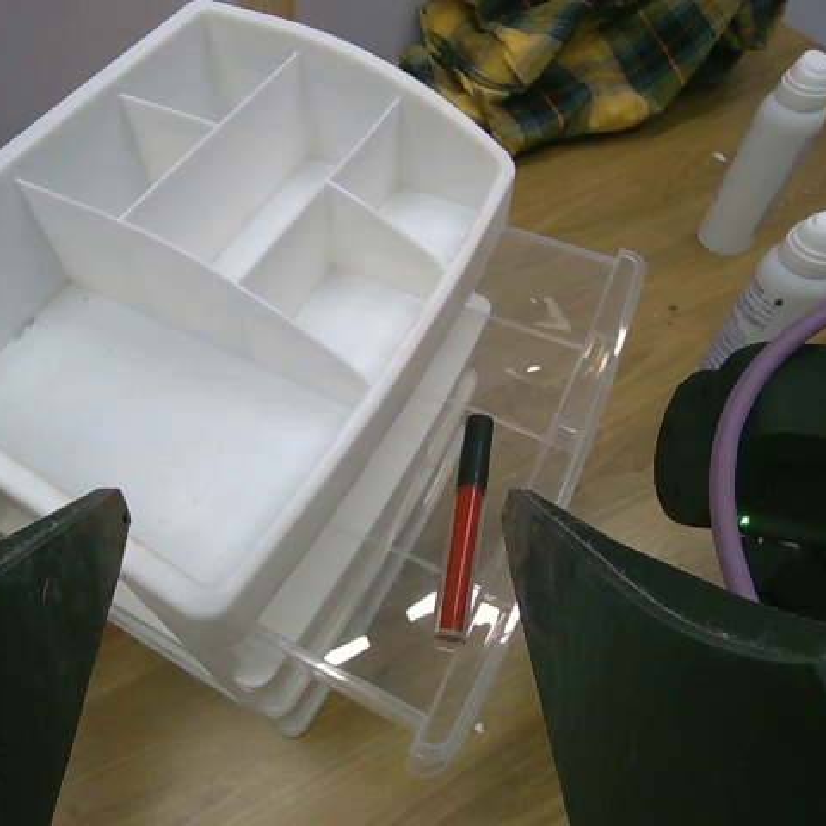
[request] When pixel columns are numbered from the right, which object has the smaller column index, the bottle @ [790, 119] or the black cap @ [472, 474]?
A. the bottle
B. the black cap
[reply] A
[request] If the bottle @ [790, 119] slid sideways at a constant speed, which way, left or right, would get it out of the photo sooner?
A. right
B. left
[reply] A
[request] Suppose a sound pulse were emitted from the camera. Which would it hit sooner, the bottle @ [790, 119] or the black cap @ [472, 474]?
A. the black cap
B. the bottle
[reply] A
